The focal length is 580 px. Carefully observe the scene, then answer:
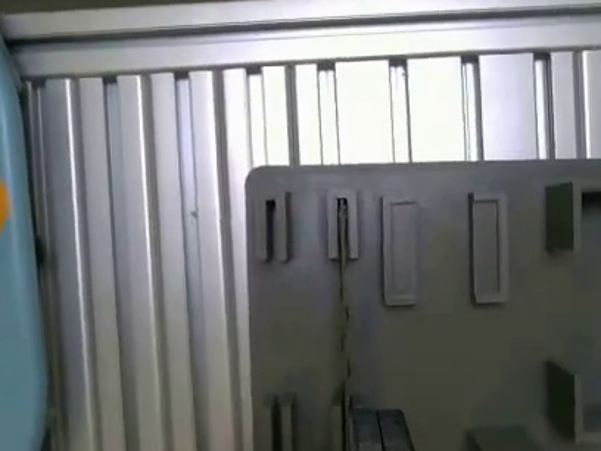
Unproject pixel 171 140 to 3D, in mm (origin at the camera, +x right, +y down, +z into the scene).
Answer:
(-71, -46, 327)

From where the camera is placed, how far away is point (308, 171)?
313 millimetres

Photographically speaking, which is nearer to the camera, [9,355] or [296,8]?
[9,355]

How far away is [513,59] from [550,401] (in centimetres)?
18.7

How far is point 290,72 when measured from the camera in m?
0.32

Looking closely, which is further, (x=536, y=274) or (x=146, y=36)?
(x=146, y=36)

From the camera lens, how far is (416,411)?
0.31 m

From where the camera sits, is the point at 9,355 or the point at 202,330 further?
the point at 202,330

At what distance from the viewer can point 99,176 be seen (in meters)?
0.33

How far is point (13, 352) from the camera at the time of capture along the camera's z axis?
0.29 meters

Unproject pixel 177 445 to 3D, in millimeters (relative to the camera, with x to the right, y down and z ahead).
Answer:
(-69, 124, 323)

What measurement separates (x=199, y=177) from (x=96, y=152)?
5.9 cm

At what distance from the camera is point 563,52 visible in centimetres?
31.3

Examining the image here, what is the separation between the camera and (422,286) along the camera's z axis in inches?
12.12

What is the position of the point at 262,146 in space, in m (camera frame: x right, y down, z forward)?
(-0.020, -0.043, 0.324)

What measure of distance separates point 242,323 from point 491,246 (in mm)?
141

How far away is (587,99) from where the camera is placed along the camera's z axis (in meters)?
0.31

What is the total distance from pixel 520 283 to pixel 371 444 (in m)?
0.21

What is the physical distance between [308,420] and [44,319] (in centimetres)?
15.8

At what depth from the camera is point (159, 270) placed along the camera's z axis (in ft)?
1.07

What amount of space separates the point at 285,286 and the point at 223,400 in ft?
0.24
